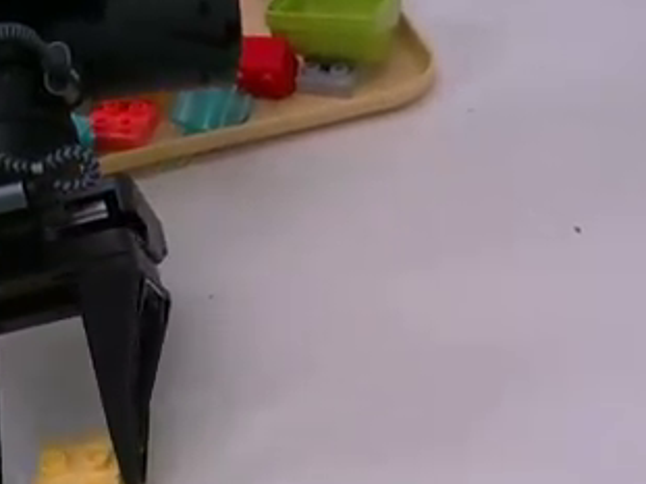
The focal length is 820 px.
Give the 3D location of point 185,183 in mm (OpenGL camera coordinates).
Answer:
(-72, 30, -424)

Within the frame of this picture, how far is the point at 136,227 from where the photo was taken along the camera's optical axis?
27.6 centimetres

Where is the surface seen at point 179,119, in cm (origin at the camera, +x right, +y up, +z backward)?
(-7.8, 6.6, -44.4)

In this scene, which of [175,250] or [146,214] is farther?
[175,250]

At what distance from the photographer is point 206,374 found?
0.326 meters

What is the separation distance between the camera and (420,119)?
448 mm

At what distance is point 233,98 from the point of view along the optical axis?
44.6 centimetres

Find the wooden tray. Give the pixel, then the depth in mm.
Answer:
[406, 84], 455 mm

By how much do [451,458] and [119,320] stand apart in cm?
12.6

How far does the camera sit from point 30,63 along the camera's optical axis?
0.831ft

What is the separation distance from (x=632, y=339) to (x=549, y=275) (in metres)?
0.045

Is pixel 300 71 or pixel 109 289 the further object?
pixel 300 71

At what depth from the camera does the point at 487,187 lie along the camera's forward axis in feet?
1.310

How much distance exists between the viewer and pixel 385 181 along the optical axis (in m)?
0.410

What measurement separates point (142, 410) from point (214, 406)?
0.044 m

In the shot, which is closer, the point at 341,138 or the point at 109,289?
the point at 109,289

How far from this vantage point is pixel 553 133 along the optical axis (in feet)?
1.402

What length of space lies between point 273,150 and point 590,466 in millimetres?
233
